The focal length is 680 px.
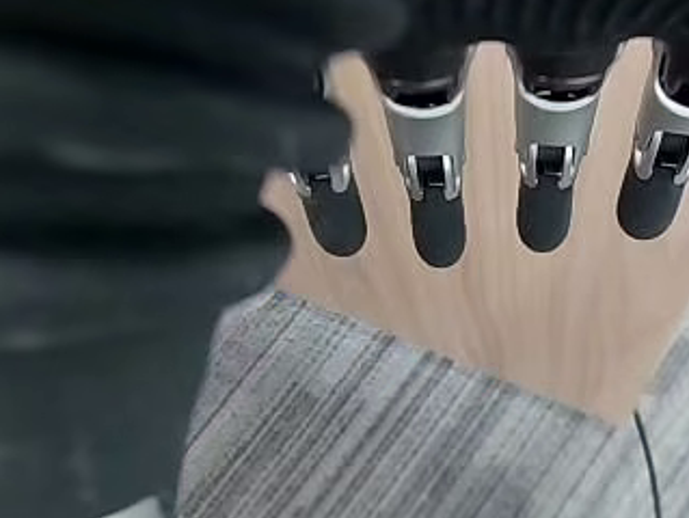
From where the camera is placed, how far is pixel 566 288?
0.407m

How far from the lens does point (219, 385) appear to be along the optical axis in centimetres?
68.6

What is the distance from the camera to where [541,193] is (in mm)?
160

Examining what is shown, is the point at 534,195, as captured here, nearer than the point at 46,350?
No

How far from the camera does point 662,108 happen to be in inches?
4.60

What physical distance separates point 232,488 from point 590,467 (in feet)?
1.125

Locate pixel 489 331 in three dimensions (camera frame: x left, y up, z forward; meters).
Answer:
(-0.112, -0.055, 0.518)

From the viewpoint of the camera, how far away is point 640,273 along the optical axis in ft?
1.170

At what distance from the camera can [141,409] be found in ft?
0.205

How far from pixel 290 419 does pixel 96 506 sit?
60.8 centimetres

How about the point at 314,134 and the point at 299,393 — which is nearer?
the point at 314,134

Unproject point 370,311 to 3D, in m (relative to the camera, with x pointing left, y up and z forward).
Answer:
(-0.024, -0.048, 0.624)

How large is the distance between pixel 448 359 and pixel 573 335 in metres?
0.219

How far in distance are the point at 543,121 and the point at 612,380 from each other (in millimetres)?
410

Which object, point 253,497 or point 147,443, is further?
point 253,497

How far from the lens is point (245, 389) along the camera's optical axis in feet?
2.223

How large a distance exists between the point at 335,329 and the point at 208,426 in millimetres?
159

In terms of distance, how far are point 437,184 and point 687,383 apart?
564mm

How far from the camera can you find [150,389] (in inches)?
2.46

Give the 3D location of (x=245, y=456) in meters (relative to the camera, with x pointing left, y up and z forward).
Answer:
(0.097, -0.190, 0.647)

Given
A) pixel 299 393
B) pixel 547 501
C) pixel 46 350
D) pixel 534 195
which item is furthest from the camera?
pixel 299 393

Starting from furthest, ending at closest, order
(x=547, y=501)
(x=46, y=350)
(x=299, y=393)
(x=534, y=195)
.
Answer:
(x=299, y=393) > (x=547, y=501) > (x=534, y=195) > (x=46, y=350)

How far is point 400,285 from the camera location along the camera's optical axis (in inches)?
21.08
